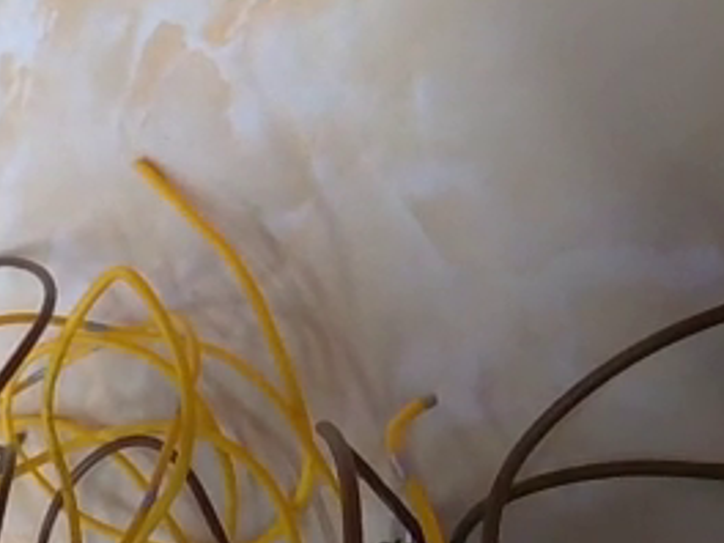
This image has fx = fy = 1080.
<question>depth of pixel (89, 426)
(Unit: inches)</question>
<answer>7.2 in</answer>
<question>Which of pixel (377, 478) and pixel (20, 154) is at the greater distance from the camera?</question>
<answer>pixel (20, 154)</answer>
<question>Find the distance between pixel (640, 423) and the camera. (Unit: inches)</question>
<answer>5.2 in</answer>
<question>how far away is pixel (212, 434) from the camera in this shot
(Unit: inches)</question>
<answer>6.5 in</answer>
<question>Estimate, in the real 3D scene, the distance from pixel (420, 390) to pixel (89, 426). (Unit: inches)</question>
<answer>2.6 in</answer>
<question>what is distance of pixel (563, 209) to the camera
(Unit: inches)</question>
<answer>5.3 in</answer>
<question>Estimate the camera's range to pixel (420, 390). (Unit: inches)</question>
<answer>5.8 in</answer>
